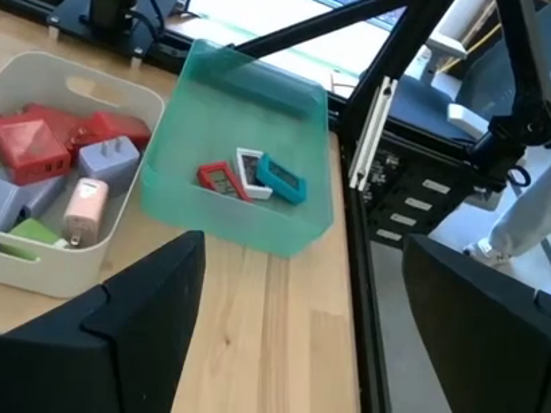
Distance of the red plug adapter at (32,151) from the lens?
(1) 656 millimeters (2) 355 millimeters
2
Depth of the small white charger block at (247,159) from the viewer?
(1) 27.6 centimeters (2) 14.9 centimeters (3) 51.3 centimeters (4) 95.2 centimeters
3
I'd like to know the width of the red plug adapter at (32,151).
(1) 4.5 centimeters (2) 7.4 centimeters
1
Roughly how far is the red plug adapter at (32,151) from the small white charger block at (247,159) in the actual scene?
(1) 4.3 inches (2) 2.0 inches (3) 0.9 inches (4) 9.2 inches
4
